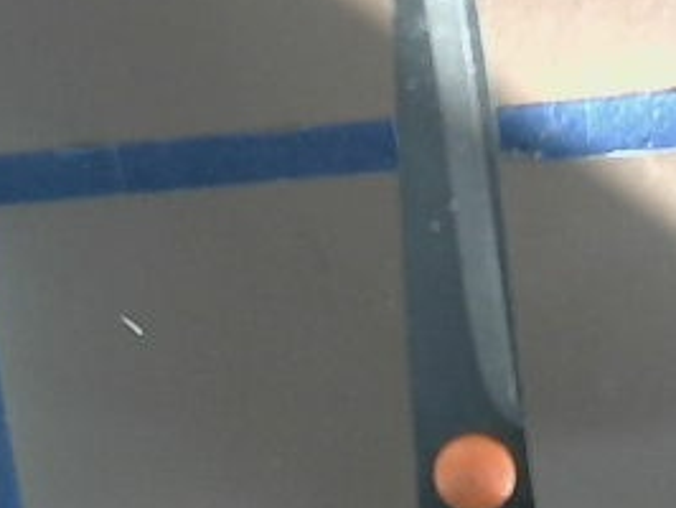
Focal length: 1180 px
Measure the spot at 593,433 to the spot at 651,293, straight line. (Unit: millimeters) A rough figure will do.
28 mm
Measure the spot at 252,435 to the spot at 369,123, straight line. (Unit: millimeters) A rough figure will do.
63 mm
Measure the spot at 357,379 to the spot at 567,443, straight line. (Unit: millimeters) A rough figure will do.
41 mm
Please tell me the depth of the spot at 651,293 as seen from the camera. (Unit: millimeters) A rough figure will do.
211 mm
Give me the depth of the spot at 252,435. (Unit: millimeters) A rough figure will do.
223 mm
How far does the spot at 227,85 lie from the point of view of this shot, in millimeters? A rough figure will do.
217 mm
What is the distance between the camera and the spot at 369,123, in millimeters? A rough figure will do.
216 mm
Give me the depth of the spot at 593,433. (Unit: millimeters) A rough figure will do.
213 mm
